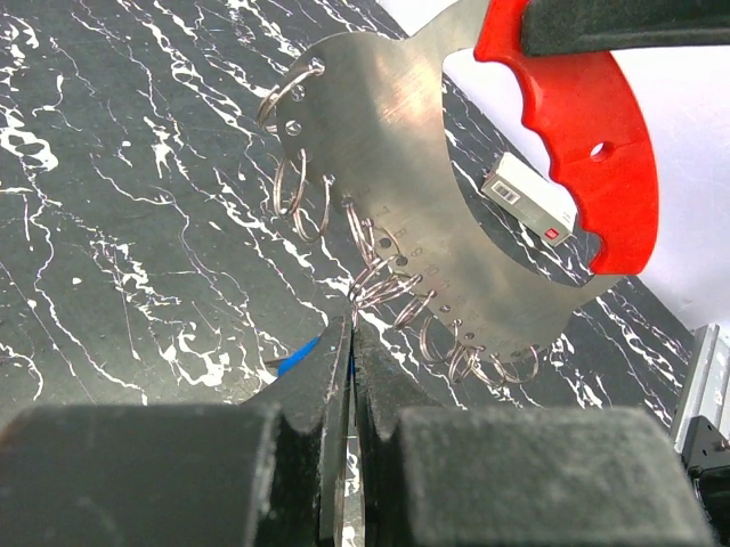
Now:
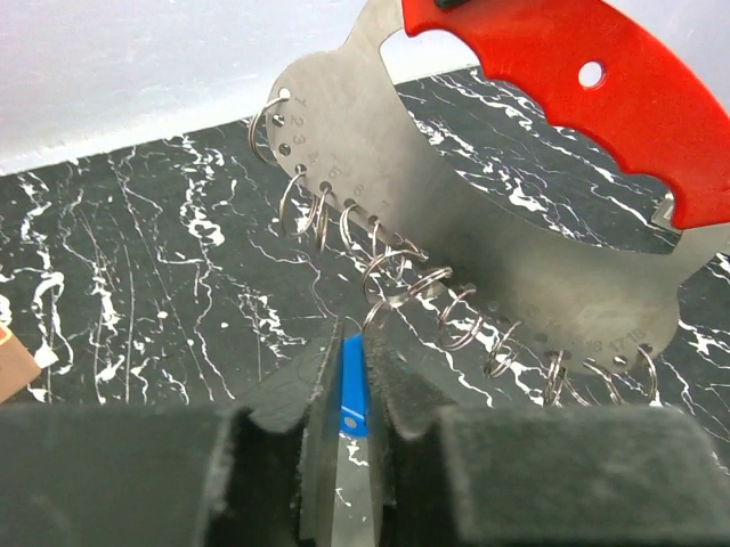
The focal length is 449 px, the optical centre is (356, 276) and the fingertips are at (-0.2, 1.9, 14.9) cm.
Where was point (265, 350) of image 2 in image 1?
[133, 312]
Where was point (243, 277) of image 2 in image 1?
[93, 218]
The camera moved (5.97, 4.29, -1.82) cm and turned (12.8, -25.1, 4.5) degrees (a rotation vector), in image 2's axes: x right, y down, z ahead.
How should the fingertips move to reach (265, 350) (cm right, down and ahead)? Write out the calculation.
In image 1: (133, 312)
Lens distortion: small
With the camera's turn undone = (133, 312) rotated by (-12.8, 25.1, -4.5) degrees = (349, 418)
Parallax in x = 349 - 265 = 84 px
Pixels from centre = 349 - 356 = -7 px
Depth = (focal length · move right - pixels from centre · move ahead) / parallax = (449 · 5.97 - (-7) · (-1.82)) / 84 = (2680.53 - 12.74) / 84 = 2667.79 / 84 = 31.8 cm
Right of the camera = (x - centre x) · depth / focal length = (265 - 356) · 31.8 / 449 = -6.4 cm
Down from the camera = (y - centre y) · depth / focal length = (350 - 276) · 31.8 / 449 = 5.2 cm
From the fingertips = (right, down, depth) - fingertips = (-6.4, 5.2, 31.8) - (-0.2, 1.9, 14.9) = (-6.2, 3.3, 16.9) cm
If I closed now, would that point be between the fingertips? no
